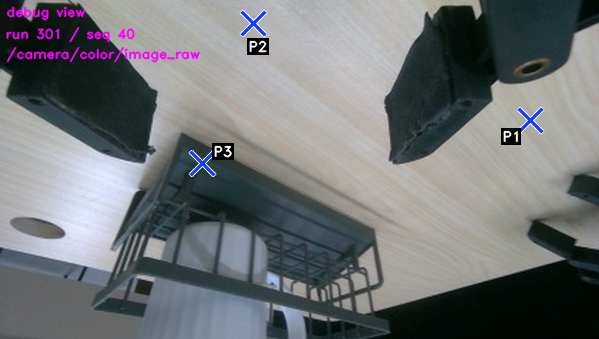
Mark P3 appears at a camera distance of 0.231 m.
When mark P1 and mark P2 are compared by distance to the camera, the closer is mark P2.
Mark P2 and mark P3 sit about 0.110 m from each other.
